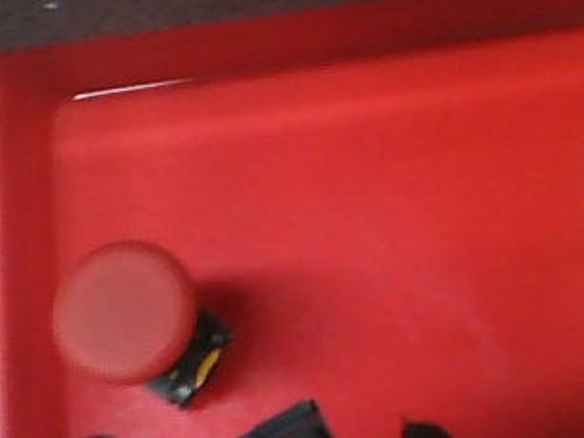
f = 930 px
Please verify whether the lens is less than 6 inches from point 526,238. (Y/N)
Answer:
N
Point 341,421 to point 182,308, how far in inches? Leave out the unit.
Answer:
3.4
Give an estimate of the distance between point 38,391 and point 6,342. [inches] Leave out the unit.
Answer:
0.8
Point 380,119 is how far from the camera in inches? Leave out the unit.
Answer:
13.3
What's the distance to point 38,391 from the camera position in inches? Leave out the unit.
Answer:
11.8
